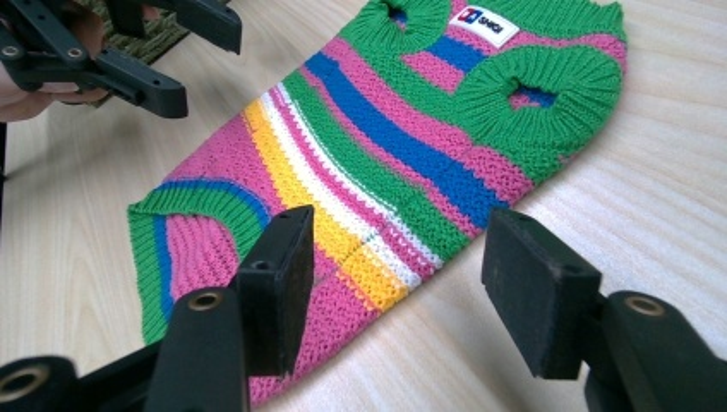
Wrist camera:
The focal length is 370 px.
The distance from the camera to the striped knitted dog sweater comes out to 7.0 in.
